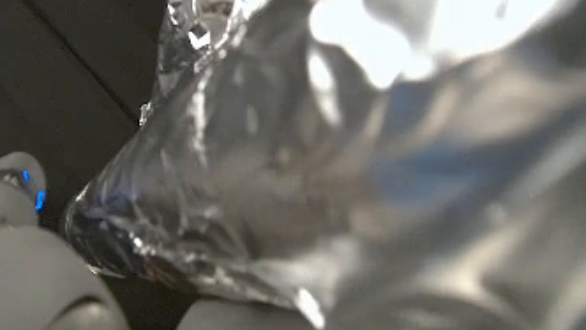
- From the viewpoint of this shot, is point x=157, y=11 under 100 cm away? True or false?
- true
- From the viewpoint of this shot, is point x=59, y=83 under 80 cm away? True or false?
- true
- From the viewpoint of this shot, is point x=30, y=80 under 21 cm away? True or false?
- false
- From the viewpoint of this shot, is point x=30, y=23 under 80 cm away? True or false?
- true
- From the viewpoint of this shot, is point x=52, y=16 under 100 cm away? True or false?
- true
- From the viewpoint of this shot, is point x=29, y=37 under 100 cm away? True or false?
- true
